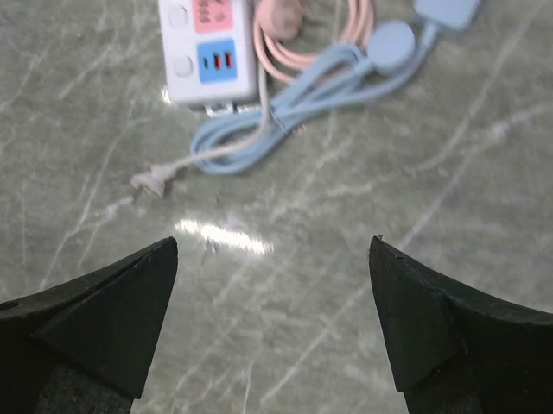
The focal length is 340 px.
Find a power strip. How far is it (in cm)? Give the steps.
Position in the image: (206, 34)
Opposite edges: (164, 55), (253, 49)
Apparent size = sqrt((253 - 164)**2 + (55 - 49)**2) = 89 px
True size ~ 7.9 cm
Distance = focal length * true size / apparent size = 340 * 7.9 / 89 = 30.2 cm
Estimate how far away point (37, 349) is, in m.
0.066
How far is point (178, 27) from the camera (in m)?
0.292
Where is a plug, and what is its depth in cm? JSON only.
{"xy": [279, 17], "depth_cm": 27.9}
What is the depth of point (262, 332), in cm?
35.1
